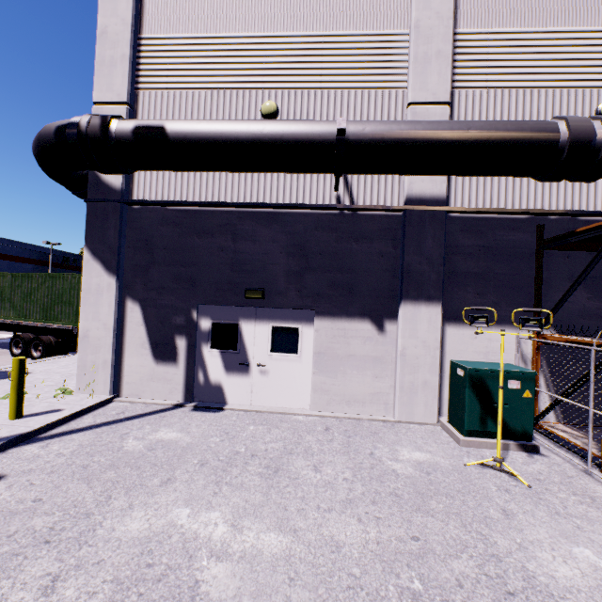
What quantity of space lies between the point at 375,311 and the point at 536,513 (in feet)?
14.5

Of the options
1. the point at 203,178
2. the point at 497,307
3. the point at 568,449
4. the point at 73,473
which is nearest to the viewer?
the point at 73,473

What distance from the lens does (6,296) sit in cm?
1367

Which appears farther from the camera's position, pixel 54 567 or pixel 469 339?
pixel 469 339

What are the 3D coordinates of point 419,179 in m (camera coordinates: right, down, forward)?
(2.82, -2.89, 7.14)

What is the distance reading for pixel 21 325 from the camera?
13711mm

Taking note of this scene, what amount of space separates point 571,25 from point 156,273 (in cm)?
1174

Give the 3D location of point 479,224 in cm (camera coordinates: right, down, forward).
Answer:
(428, -184, 722)

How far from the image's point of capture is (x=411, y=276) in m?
7.11

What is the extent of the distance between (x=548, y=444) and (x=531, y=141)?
232 inches

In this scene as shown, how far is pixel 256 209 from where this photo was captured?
7617mm

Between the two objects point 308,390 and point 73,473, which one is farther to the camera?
point 308,390

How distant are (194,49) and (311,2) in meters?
3.22

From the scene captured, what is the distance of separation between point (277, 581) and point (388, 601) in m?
1.02

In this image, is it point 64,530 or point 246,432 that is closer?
point 64,530

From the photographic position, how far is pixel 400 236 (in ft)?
24.1

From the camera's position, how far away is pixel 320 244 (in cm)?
748

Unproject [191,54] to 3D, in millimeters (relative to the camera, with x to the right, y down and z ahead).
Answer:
(-2849, -6418, 7824)

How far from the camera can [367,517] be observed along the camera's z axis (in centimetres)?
380

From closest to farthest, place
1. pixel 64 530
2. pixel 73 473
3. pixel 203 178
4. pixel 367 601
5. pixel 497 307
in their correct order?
1. pixel 367 601
2. pixel 64 530
3. pixel 73 473
4. pixel 497 307
5. pixel 203 178

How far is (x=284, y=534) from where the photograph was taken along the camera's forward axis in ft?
11.3

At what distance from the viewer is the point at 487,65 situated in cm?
729

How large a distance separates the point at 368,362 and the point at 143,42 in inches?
399
